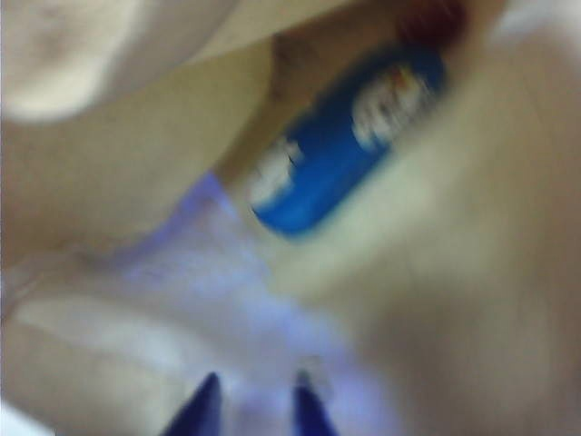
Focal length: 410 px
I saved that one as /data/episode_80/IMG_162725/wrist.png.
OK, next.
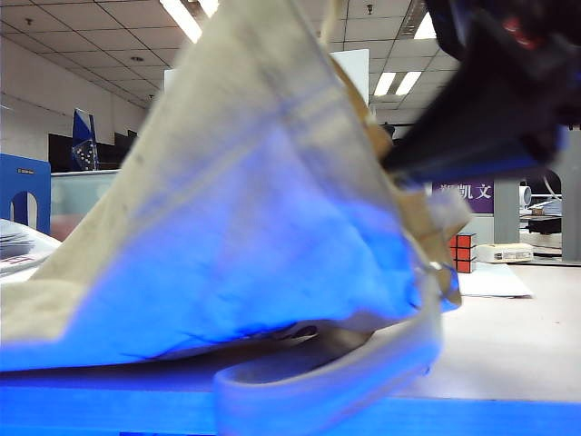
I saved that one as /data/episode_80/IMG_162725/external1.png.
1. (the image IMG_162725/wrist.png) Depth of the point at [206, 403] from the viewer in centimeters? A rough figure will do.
8 centimeters.
